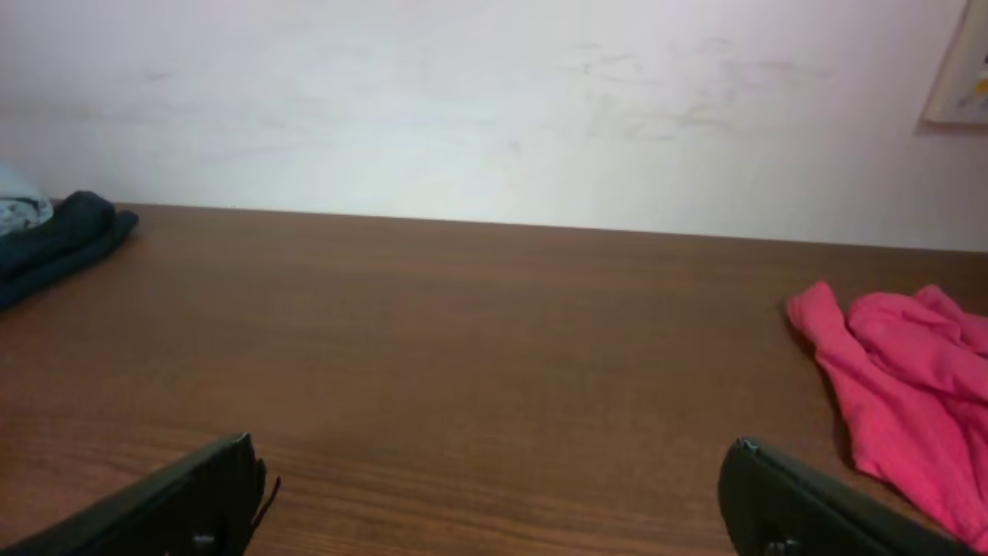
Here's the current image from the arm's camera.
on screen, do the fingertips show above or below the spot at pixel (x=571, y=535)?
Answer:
Above
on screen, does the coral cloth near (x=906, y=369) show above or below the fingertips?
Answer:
Above
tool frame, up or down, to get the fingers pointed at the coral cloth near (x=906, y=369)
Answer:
Down
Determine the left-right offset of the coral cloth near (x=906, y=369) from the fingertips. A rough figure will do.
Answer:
Right by 12 inches
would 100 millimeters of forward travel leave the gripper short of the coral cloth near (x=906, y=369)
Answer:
Yep
